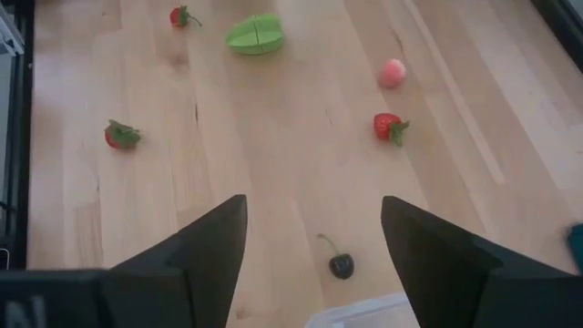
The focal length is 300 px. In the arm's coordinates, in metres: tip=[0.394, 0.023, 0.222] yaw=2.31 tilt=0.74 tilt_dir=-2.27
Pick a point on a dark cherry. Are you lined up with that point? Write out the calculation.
Dark cherry: at (340, 265)
Spot straight below the gripper: (324, 255)
Offset right in the picture ≈ 0.015 m
Offset up in the picture ≈ -0.010 m
Picture right, in the arm's axes = (cos(yaw), sin(yaw)) = (cos(2.31), sin(2.31)) = (-0.674, 0.739)
Picture up, in the arm's axes = (-sin(yaw), cos(yaw)) = (-0.739, -0.674)
Move = offset right × picture right + offset up × picture up = 0.015 × (-0.674, 0.739) + (-0.010) × (-0.739, -0.674) = (-0.003, 0.018) m
Target = tip + move = (0.394, 0.023) + (-0.003, 0.018) = (0.391, 0.041) m
Length of the move = √((-0.003)² + 0.018²) = 0.018 m
Lined up (within 0.02 m)? 0.018 < 0.02, so yes
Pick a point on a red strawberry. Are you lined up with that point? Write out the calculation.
Red strawberry: at (388, 127)
Spot straight below the gripper: (324, 255)
Offset right in the picture ≈ 0.078 m
Offset up in the picture ≈ 0.139 m
Picture right, in the arm's axes = (cos(yaw), sin(yaw)) = (cos(2.31), sin(2.31)) = (-0.674, 0.739)
Picture up, in the arm's axes = (-sin(yaw), cos(yaw)) = (-0.739, -0.674)
Move = offset right × picture right + offset up × picture up = 0.078 × (-0.674, 0.739) + 0.139 × (-0.739, -0.674) = (-0.155, -0.036) m
Target = tip + move = (0.394, 0.023) + (-0.155, -0.036) = (0.239, -0.013) m
Length of the move = √((-0.155)² + (-0.036)²) = 0.159 m
Lined up (within 0.02 m)? 0.159 ≥ 0.02, so no
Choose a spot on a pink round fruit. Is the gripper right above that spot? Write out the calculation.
Pink round fruit: at (392, 72)
Spot straight below the gripper: (324, 255)
Offset right in the picture ≈ 0.091 m
Offset up in the picture ≈ 0.214 m
Picture right, in the arm's axes = (cos(yaw), sin(yaw)) = (cos(2.31), sin(2.31)) = (-0.674, 0.739)
Picture up, in the arm's axes = (-sin(yaw), cos(yaw)) = (-0.739, -0.674)
Move = offset right × picture right + offset up × picture up = 0.091 × (-0.674, 0.739) + 0.214 × (-0.739, -0.674) = (-0.219, -0.077) m
Target = tip + move = (0.394, 0.023) + (-0.219, -0.077) = (0.175, -0.054) m
Length of the move = √((-0.219)² + (-0.077)²) = 0.232 m
Lined up (within 0.02 m)? 0.232 ≥ 0.02, so no
